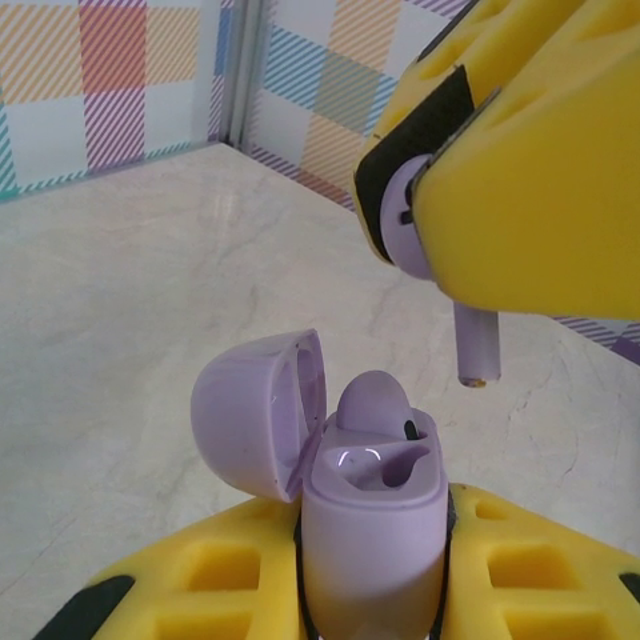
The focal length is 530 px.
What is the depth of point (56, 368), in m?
0.384
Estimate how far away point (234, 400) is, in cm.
6.8
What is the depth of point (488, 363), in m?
0.071
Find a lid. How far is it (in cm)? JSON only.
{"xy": [259, 399], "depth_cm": 6.6}
